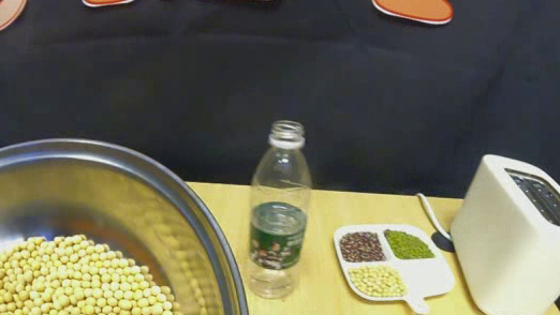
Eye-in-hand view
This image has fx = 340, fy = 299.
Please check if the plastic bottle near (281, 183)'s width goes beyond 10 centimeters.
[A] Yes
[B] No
B
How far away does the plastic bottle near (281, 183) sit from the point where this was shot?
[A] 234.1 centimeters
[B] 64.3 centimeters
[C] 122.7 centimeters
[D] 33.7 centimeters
D
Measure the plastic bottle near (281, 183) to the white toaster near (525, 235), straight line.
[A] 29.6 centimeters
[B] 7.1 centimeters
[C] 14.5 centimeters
A
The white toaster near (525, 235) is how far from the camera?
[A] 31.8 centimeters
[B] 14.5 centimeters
A
